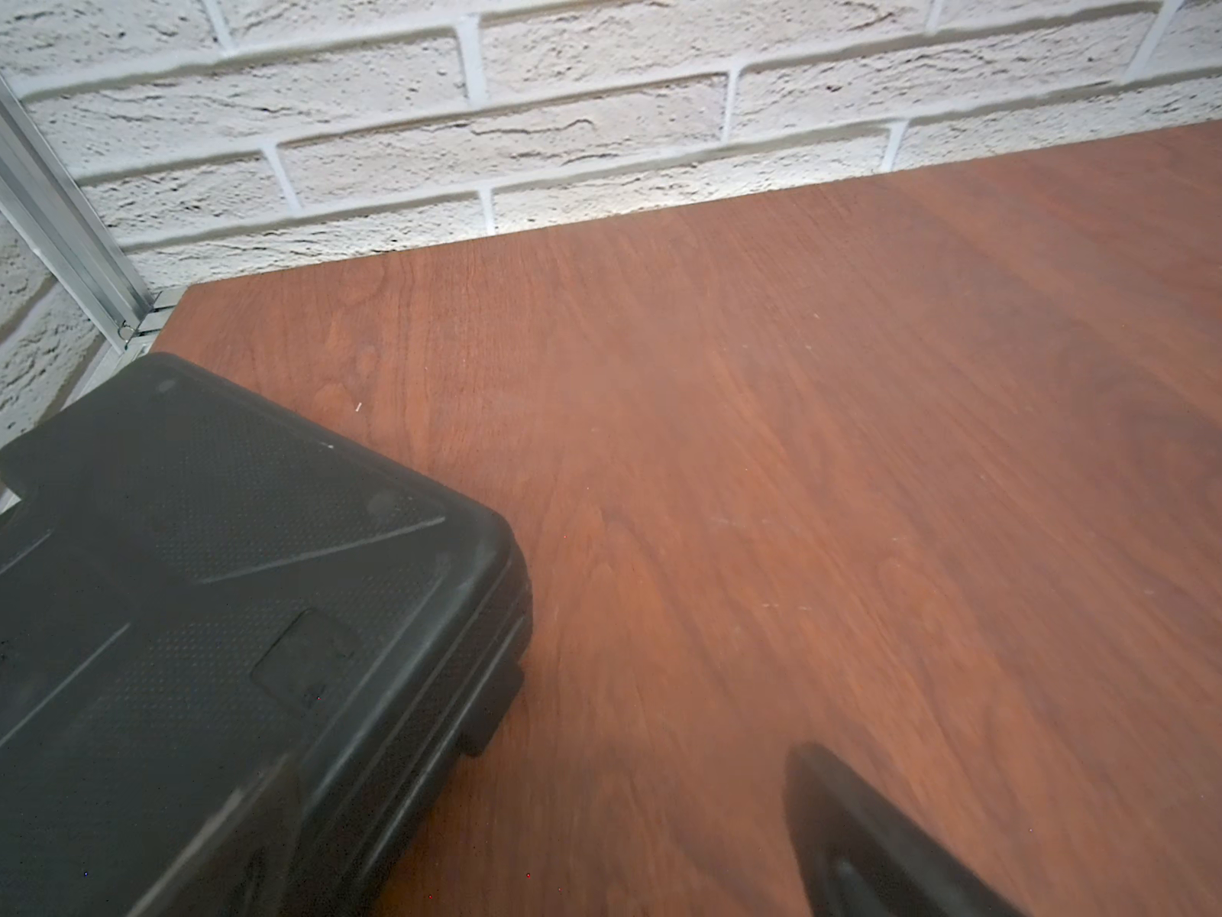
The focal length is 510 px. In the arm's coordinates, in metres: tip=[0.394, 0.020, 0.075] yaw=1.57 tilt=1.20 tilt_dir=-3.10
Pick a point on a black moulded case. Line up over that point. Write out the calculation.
Black moulded case: at (143, 636)
Spot straight below the gripper: (568, 834)
Gap right in the image: about -0.106 m
Gap up in the image: about 0.033 m
Image right, in the arm's axes = (cos(yaw), sin(yaw)) = (cos(1.57), sin(1.57)) = (0.001, 1.000)
Image up, in the arm's axes = (-sin(yaw), cos(yaw)) = (-1.000, 0.001)
Move = gap right * image right + gap up * image up = -0.106 * (0.001, 1.000) + 0.033 * (-1.000, 0.001) = (-0.033, -0.106) m
Target = tip + move = (0.394, 0.020) + (-0.033, -0.106) = (0.361, -0.086) m
Distance to move = sqrt((-0.033)^2 + (-0.106)^2) = 0.111 m
Lined up before the move (within 0.02 m)? 0.111 >= 0.02, so no
